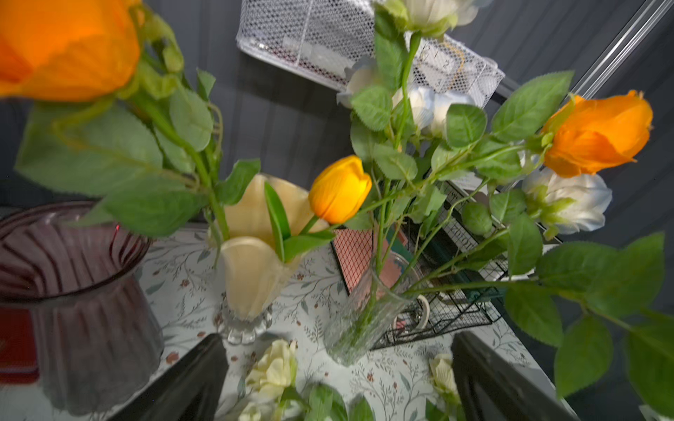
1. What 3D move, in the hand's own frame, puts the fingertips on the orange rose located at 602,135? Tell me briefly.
20.0 cm right, 5.5 cm up and 12.0 cm forward, gripper frame.
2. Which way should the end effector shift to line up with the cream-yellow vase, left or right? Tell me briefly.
Should be left.
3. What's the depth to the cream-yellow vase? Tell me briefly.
About 25.8 cm.
